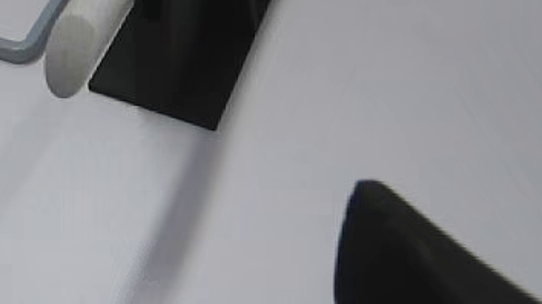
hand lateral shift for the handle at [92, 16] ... left: 2 cm
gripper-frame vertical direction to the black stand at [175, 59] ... down
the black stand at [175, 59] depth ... 40 cm
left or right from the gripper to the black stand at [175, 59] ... right
